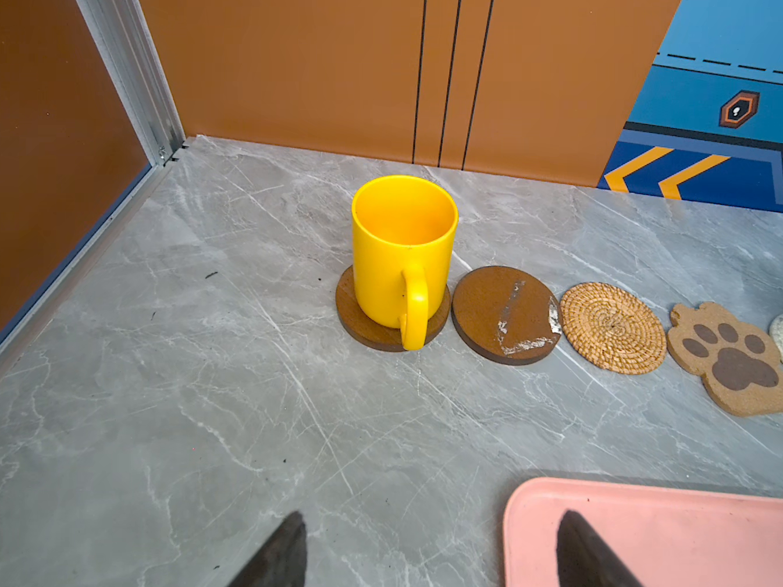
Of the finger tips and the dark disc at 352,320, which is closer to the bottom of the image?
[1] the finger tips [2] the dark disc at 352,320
1
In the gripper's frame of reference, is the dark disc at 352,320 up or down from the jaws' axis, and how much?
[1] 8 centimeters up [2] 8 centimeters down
2
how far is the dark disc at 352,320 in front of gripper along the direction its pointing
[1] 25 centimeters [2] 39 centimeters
1
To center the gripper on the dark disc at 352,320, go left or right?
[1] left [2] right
1
